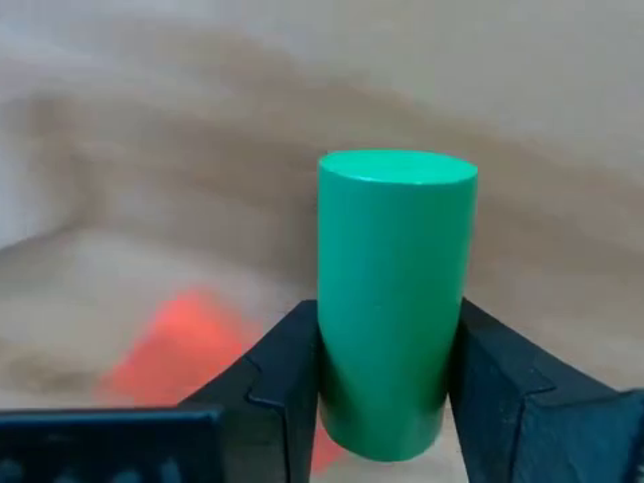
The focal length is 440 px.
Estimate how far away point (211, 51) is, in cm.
9.4
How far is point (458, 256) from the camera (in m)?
0.077
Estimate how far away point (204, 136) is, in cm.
10.1
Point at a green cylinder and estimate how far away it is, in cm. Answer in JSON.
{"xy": [397, 195], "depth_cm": 7.0}
